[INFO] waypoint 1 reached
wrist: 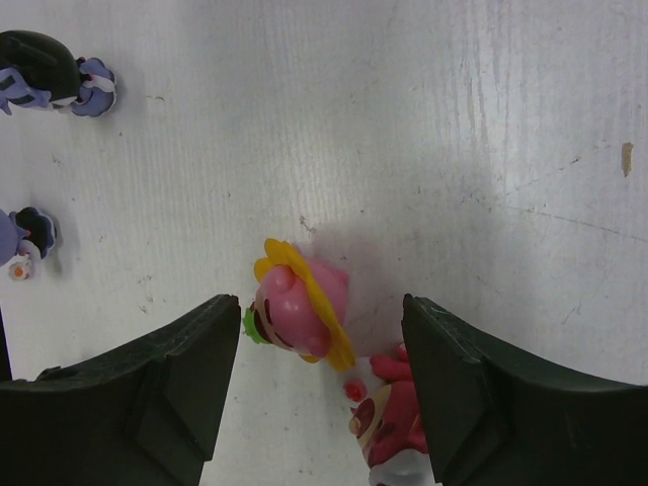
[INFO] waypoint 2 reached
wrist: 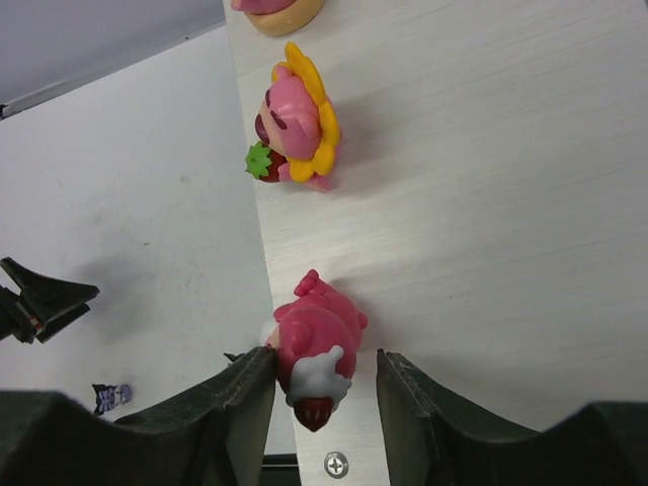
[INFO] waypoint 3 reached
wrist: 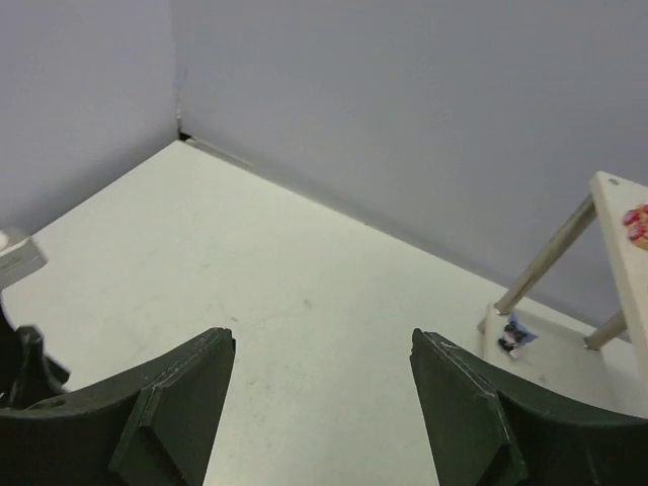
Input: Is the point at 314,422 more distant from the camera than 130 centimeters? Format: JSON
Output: {"estimate": false}
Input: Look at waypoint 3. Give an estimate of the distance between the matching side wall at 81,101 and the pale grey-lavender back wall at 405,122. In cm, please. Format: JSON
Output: {"estimate_cm": 61.5}
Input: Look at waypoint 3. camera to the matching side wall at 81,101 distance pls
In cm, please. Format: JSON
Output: {"estimate_cm": 74.5}
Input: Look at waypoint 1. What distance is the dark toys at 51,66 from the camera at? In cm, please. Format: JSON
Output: {"estimate_cm": 16.6}
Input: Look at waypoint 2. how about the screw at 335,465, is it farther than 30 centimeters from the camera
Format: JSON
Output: {"estimate": false}
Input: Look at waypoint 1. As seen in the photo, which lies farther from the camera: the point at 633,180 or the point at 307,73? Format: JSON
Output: {"estimate": "point at 307,73"}
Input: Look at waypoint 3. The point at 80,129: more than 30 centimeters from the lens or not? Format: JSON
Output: {"estimate": true}
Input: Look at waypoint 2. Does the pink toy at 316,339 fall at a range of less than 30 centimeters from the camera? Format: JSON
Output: {"estimate": true}
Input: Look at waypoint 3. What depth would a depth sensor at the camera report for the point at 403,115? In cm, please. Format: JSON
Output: {"estimate_cm": 75.3}
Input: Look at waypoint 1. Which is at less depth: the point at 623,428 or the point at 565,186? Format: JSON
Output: {"estimate": "point at 623,428"}
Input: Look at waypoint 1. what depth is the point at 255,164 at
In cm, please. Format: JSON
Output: {"estimate_cm": 19.2}
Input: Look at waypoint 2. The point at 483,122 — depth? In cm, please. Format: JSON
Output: {"estimate_cm": 17.0}
